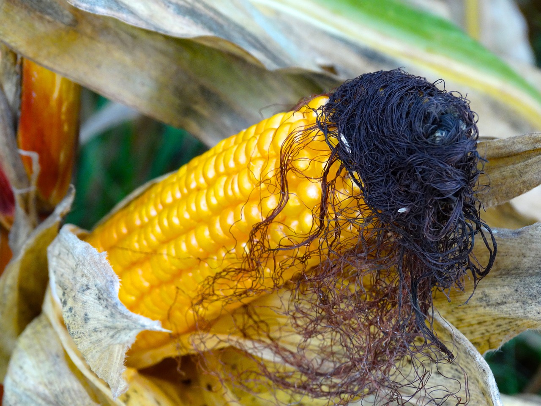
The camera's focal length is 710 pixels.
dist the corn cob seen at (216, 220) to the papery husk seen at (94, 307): 5.4 cm.
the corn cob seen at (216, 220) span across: 5.5 cm.
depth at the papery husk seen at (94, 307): 25.3 cm.
